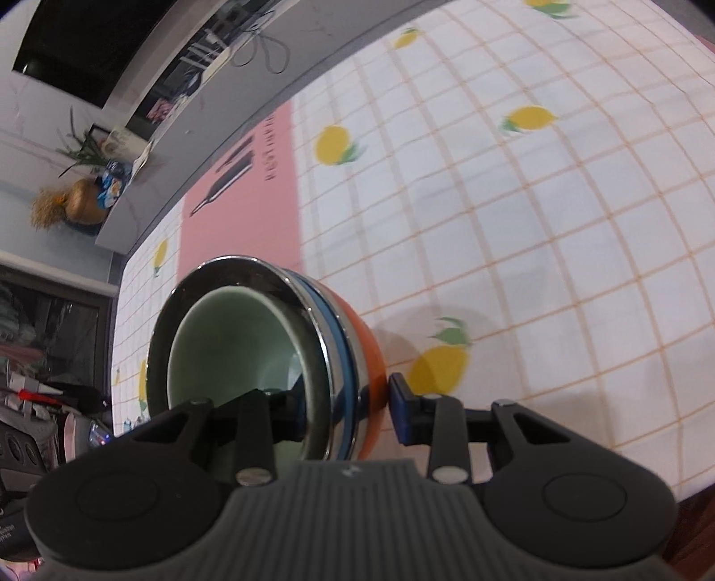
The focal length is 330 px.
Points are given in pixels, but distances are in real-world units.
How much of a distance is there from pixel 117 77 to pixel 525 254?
189.5 cm

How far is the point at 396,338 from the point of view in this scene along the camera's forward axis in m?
0.260

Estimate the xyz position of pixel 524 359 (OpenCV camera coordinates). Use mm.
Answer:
(114, 39, 199)

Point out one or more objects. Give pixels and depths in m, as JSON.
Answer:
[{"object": "cloth", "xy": [514, 223], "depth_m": 0.223}]

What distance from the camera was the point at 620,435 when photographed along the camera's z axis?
0.146 metres

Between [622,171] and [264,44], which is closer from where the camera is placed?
[622,171]

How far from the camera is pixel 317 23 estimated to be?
3.344 feet

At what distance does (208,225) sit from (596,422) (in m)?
0.547

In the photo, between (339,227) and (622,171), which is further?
(339,227)

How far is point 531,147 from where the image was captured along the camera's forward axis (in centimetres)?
22.3

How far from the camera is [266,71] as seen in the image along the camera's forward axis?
1.188 m

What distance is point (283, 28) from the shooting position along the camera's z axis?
3.321ft

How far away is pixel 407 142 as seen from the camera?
0.297 metres

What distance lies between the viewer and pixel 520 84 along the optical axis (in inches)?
9.31

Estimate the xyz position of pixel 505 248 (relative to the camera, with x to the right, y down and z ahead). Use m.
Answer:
(0.110, -0.038, 0.224)

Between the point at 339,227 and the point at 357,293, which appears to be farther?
the point at 339,227

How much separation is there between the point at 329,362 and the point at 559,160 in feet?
0.765

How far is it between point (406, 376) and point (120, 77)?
199.0 centimetres
